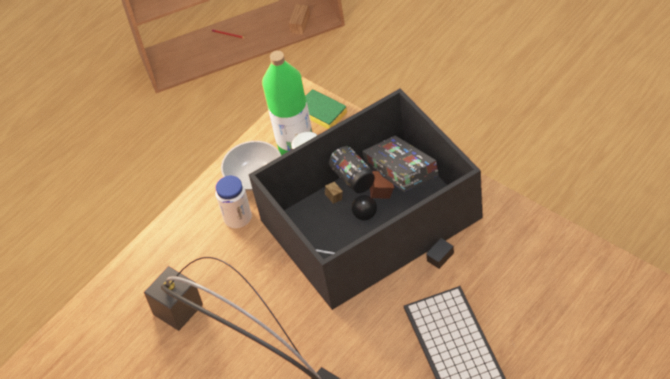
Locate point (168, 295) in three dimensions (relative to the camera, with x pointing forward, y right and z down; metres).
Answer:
(2.773, -0.349, 0.223)

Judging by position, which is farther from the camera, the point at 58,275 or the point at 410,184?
the point at 58,275

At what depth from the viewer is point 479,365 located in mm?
2674

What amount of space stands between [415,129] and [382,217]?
214mm

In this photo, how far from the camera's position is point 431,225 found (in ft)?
9.241

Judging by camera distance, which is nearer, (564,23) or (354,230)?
(354,230)

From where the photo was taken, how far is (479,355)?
2685 millimetres

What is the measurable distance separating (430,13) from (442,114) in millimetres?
444

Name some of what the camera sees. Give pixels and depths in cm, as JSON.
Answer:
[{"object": "sponge", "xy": [324, 109], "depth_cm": 313.6}, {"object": "block", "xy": [440, 253], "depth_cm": 283.7}]

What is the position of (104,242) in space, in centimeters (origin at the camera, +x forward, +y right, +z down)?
(394.9, -68.9, 15.7)

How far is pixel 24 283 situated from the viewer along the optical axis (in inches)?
153.15

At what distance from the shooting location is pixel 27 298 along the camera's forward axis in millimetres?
3855

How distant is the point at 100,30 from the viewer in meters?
4.515

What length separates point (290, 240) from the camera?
2.820 metres

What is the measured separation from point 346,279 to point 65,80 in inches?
76.46

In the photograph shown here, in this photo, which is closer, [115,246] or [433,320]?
[433,320]

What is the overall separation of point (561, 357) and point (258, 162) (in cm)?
85.7

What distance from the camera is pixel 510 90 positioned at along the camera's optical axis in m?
4.132
